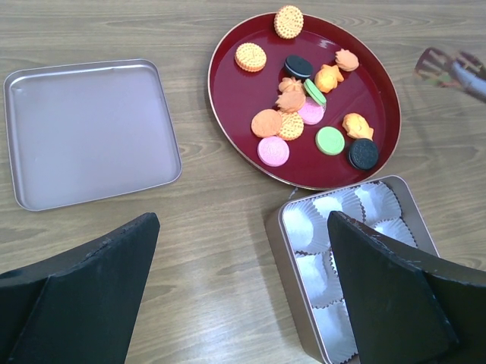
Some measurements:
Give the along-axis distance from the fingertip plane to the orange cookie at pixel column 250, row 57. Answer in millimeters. 346 millimeters forward.
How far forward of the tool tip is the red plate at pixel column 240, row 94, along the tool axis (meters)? Roughly 0.292 meters ahead of the tips.
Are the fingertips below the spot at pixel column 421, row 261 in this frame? No.
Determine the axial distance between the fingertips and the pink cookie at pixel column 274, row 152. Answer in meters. I'd say 0.210 meters.
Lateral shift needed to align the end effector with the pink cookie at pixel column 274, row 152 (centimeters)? Approximately 4.2 centimeters right.
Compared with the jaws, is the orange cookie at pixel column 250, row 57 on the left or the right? Looks like right.
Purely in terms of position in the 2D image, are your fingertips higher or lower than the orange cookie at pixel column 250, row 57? In the 2D image, the fingertips appear lower than the orange cookie at pixel column 250, row 57.
